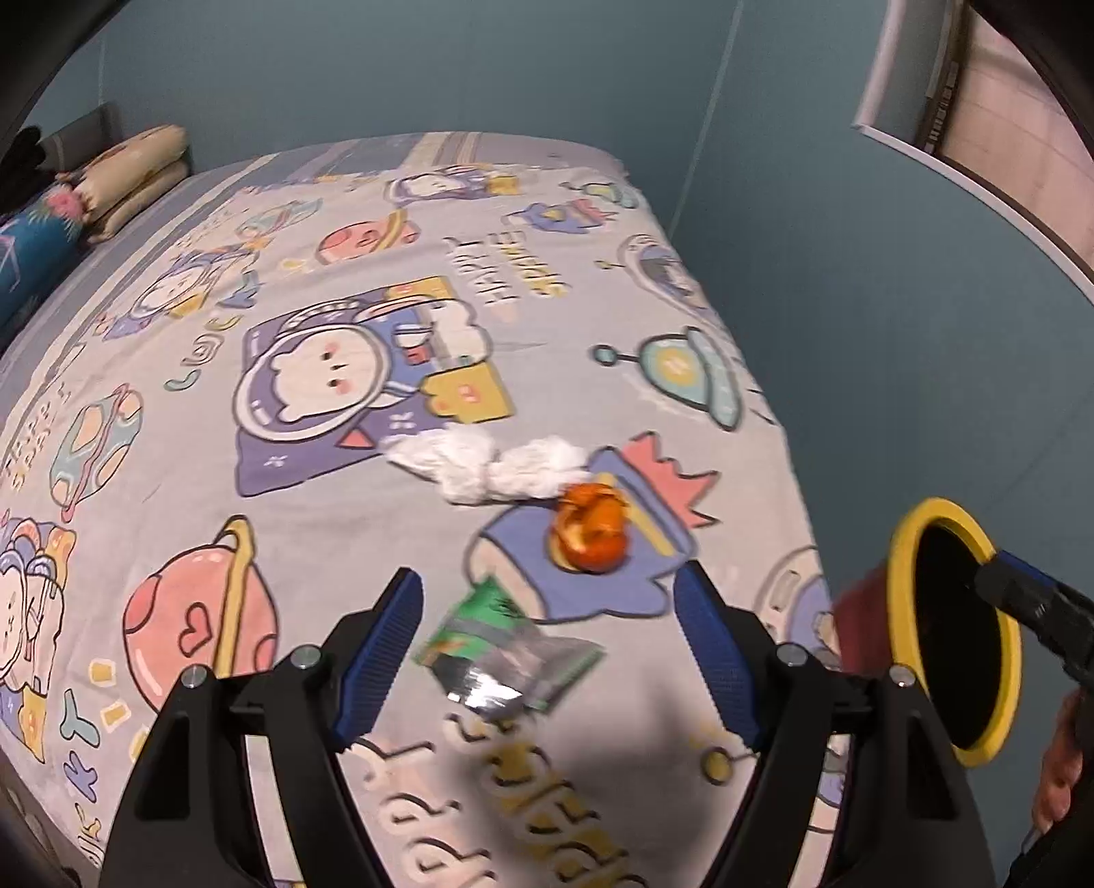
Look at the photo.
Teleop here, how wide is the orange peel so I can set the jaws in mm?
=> I'd put it at 52 mm.
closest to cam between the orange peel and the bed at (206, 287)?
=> The orange peel is in front.
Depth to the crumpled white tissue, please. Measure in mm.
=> It's 298 mm away.
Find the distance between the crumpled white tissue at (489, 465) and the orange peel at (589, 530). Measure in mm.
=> They're about 84 mm apart.
